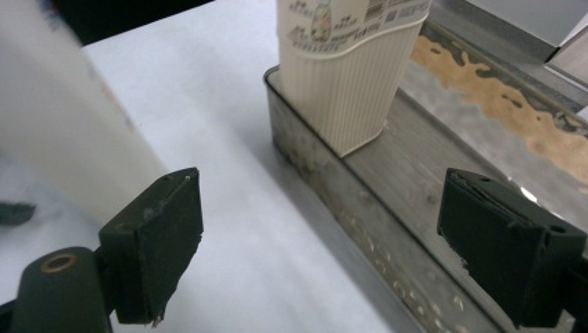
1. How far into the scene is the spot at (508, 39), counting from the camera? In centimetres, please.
139.5 centimetres
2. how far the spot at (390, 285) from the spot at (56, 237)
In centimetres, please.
25.2 centimetres
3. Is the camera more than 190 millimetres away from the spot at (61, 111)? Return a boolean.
false
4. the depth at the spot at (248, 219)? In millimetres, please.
238 millimetres
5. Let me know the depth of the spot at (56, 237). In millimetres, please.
230 millimetres
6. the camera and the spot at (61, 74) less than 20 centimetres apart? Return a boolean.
true
